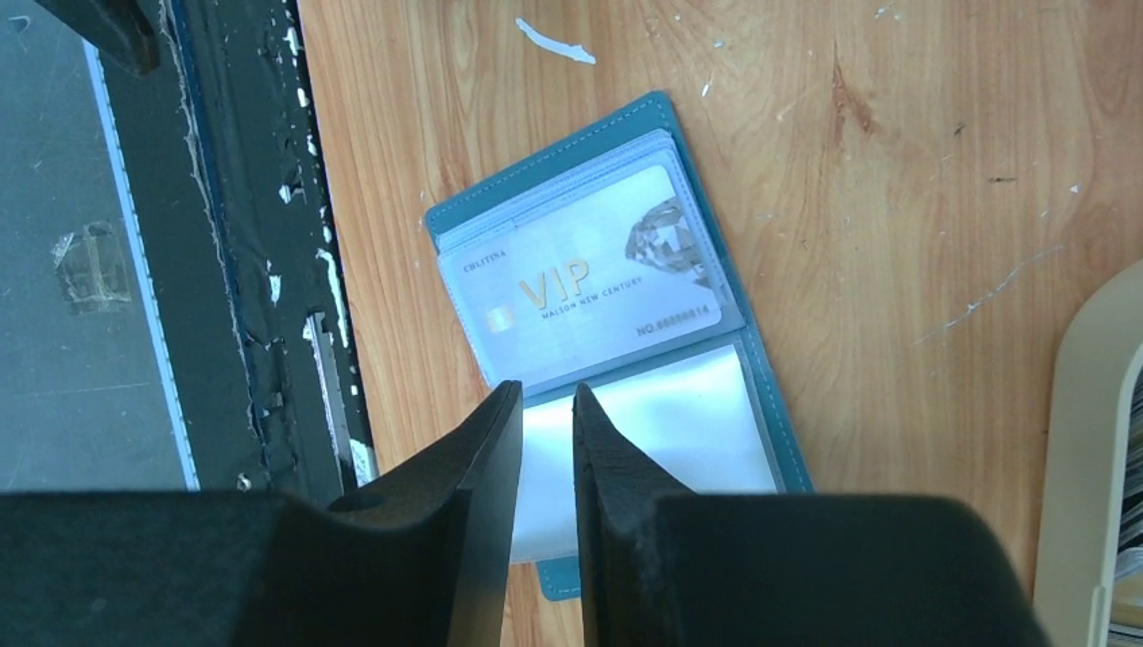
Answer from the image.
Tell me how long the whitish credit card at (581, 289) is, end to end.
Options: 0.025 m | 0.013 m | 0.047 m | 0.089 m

0.089 m

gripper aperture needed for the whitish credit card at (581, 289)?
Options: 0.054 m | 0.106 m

0.054 m

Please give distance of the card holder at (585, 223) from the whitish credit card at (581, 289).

0.022 m

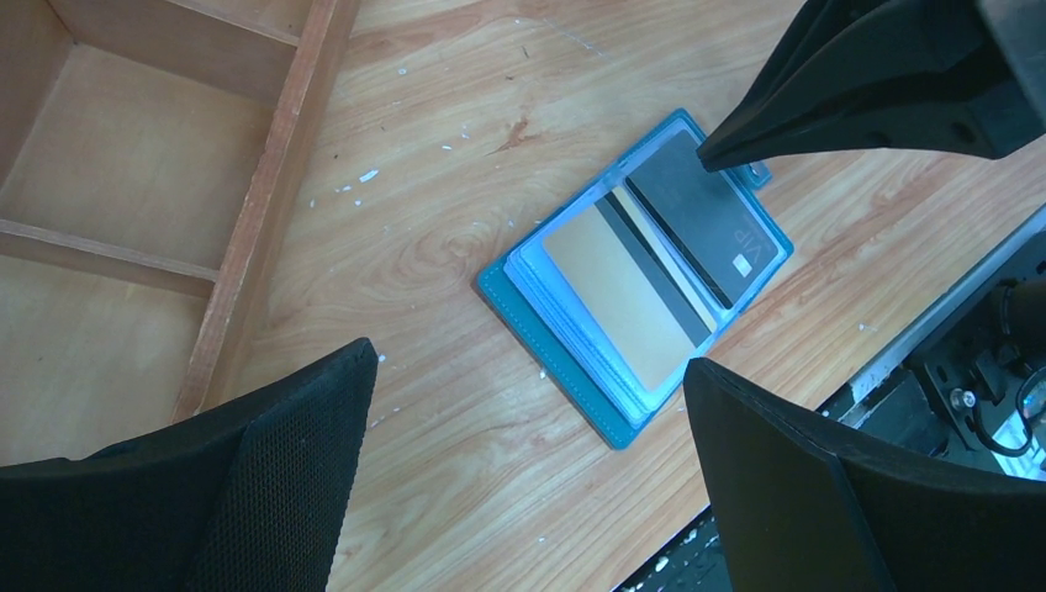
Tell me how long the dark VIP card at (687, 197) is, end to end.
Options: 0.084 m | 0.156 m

0.084 m

